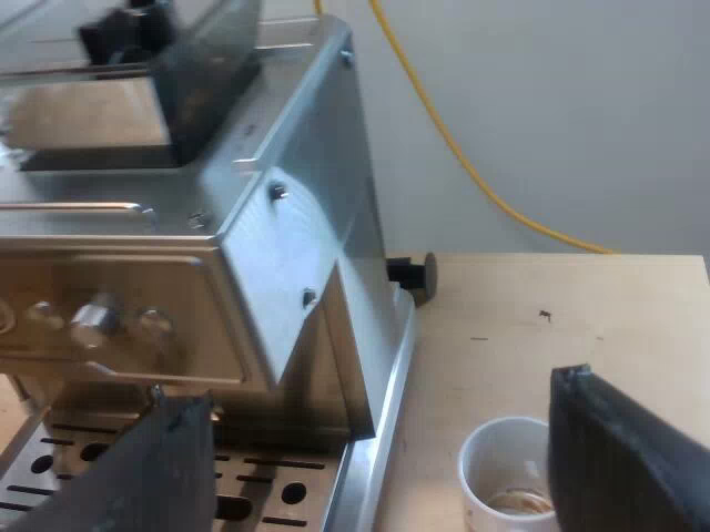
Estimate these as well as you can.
Query: Distance of the slotted drip tray at pixel x=277, y=477 from camera < 100 cm? Answer in JSON.
Result: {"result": true}
Query: checking depth order, the spot at x=509, y=208 or the white cup at pixel x=505, y=483 nearer the camera? Answer in JSON.
Result: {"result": "white cup at pixel x=505, y=483"}
Query: Estimate depth: the spot at x=118, y=413. Report lengths in centimeters. Answer in JSON.
Result: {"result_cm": 59.1}
Query: I'm wondering how far the slotted drip tray at pixel x=277, y=477 is from the white cup at pixel x=505, y=483. Report lengths in centimeters. Answer in JSON.
Result: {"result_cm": 17.0}
Query: Find out if the spot at x=83, y=388 is farther than 29 cm from the camera
Answer in JSON.
Result: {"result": true}
